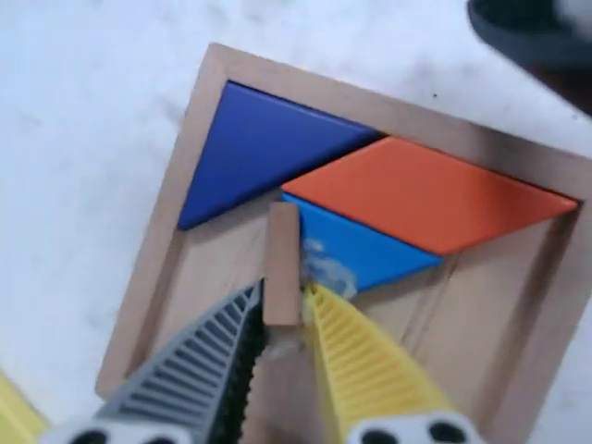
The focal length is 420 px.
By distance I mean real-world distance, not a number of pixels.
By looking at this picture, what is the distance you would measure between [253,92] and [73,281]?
0.096m

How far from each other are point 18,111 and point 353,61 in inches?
5.07

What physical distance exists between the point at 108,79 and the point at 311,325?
113 millimetres

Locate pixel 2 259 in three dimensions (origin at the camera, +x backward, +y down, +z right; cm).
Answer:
(-16.2, 1.4, -11.4)

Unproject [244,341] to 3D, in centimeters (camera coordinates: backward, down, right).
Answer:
(-10.1, 2.9, -1.2)

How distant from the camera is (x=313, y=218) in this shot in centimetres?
11.8

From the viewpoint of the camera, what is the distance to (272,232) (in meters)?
0.112

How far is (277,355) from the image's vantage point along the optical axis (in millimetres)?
119

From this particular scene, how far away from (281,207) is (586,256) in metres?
0.077

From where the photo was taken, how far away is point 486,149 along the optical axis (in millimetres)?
108

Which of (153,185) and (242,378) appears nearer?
(242,378)

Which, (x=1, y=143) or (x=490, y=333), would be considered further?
(x=1, y=143)

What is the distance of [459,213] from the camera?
10.8cm

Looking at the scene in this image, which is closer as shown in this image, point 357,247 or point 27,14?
point 357,247

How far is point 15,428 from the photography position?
0.488 feet

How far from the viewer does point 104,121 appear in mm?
150

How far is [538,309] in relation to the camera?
0.106 metres

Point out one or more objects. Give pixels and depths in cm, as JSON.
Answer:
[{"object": "wooden slat", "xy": [282, 245], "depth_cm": 11.1}]
